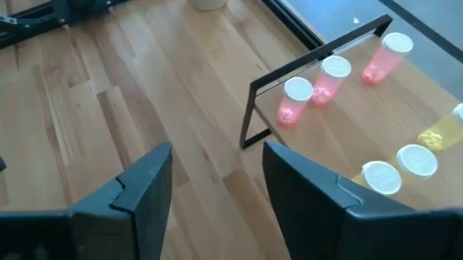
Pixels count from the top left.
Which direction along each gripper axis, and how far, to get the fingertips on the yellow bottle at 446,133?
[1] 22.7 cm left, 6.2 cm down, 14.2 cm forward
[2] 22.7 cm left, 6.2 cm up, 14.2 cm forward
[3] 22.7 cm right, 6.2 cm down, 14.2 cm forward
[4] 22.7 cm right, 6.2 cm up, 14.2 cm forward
[3] 22.7 cm right, 6.2 cm down, 14.2 cm forward
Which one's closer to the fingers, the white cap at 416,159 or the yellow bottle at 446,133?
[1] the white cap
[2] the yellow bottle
[1] the white cap
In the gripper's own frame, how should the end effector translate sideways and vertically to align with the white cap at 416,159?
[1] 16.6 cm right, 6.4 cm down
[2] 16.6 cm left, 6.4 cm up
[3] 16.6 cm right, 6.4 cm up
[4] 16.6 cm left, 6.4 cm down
[1] 16.6 cm right, 6.4 cm down
